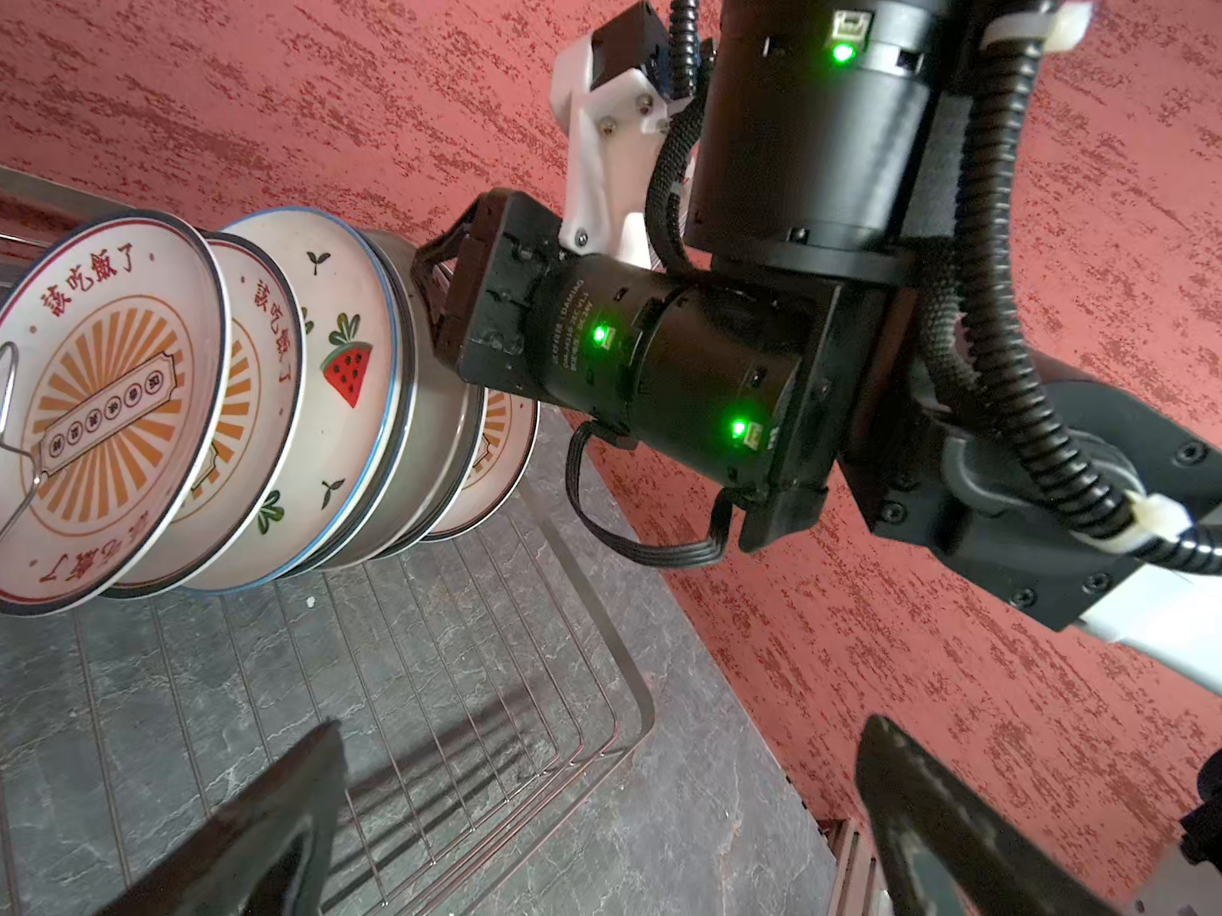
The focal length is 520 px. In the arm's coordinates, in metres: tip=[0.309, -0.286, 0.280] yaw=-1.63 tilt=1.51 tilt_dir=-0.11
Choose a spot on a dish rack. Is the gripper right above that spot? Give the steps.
Dish rack: pixel (67, 735)
Spot straight below the gripper: below the image
Error right in the image ≈ -0.099 m
Error up in the image ≈ 0.086 m
Image right, in the arm's axes = (cos(yaw), sin(yaw)) = (cos(-1.63), sin(-1.63)) = (-0.059, -0.998)
Image up, in the arm's axes = (-sin(yaw), cos(yaw)) = (0.998, -0.059)
Move = error right × image right + error up × image up = -0.099 × (-0.059, -0.998) + 0.086 × (0.998, -0.059) = (0.092, 0.094) m
Goal = tip + move = (0.309, -0.286) + (0.092, 0.094) = (0.401, -0.192) m
Distance to move = √(0.092² + 0.094²) = 0.132 m
Lined up (within 0.02 m)? 0.132 ≥ 0.02, so no
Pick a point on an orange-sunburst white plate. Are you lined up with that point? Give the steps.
Orange-sunburst white plate: pixel (113, 320)
Spot straight below the gripper: below the image
Error right in the image ≈ -0.193 m
Error up in the image ≈ 0.199 m
Image right, in the arm's axes = (cos(yaw), sin(yaw)) = (cos(-1.63), sin(-1.63)) = (-0.059, -0.998)
Image up, in the arm's axes = (-sin(yaw), cos(yaw)) = (0.998, -0.059)
Move = error right × image right + error up × image up = -0.193 × (-0.059, -0.998) + 0.199 × (0.998, -0.059) = (0.210, 0.181) m
Goal = tip + move = (0.309, -0.286) + (0.210, 0.181) = (0.519, -0.105) m
Distance to move = √(0.210² + 0.181²) = 0.277 m
Lined up (within 0.02 m)? 0.277 ≥ 0.02, so no
